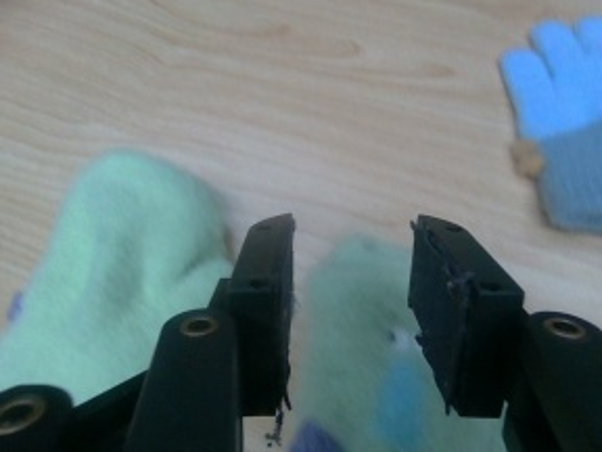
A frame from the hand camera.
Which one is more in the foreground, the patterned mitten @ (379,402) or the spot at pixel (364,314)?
The patterned mitten @ (379,402).
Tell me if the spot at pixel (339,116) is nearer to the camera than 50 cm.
Yes.
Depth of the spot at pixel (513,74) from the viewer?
22.1 cm.
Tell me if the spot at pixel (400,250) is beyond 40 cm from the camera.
No.
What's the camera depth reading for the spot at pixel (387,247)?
18.3 cm.
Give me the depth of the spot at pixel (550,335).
6.5 cm.
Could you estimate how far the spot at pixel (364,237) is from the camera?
18.8 cm.
